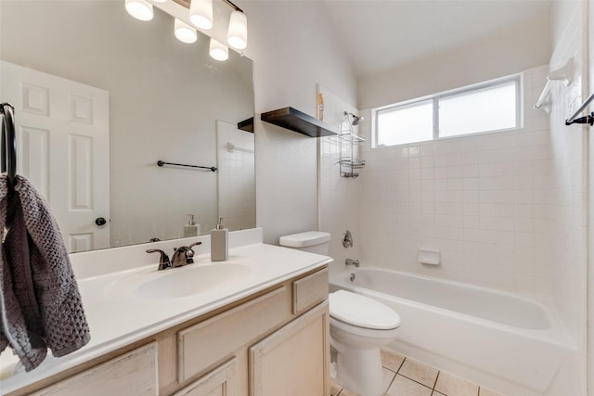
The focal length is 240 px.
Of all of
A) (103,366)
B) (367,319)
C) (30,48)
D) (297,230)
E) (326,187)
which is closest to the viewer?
(103,366)

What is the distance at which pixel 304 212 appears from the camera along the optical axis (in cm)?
190

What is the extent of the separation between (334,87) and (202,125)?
148cm

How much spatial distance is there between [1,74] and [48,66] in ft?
0.39

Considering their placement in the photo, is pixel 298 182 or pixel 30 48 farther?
pixel 298 182

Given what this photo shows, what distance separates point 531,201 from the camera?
6.13 ft

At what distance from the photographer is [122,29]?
97 centimetres

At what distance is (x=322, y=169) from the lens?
82.0 inches

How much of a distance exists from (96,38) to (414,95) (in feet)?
7.91

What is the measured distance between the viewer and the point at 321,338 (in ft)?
3.70

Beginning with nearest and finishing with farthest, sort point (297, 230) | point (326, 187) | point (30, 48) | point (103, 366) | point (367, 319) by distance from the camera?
point (103, 366), point (30, 48), point (367, 319), point (297, 230), point (326, 187)

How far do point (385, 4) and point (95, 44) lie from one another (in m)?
2.09

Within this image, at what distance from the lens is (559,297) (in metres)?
1.60

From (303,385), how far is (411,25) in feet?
8.75

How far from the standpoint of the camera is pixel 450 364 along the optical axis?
1555mm

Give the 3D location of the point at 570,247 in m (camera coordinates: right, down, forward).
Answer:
(1.55, 0.28, 1.37)

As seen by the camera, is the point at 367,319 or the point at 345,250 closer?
the point at 367,319

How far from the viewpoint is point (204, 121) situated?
1.24 metres

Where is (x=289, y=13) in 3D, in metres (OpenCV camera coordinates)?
(-0.06, -1.33, 1.74)

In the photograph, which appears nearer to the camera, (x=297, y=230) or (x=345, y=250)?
(x=297, y=230)

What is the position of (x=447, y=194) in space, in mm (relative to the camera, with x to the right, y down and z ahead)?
(1366, -34, 2189)

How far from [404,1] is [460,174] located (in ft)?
4.92

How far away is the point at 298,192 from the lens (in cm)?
184
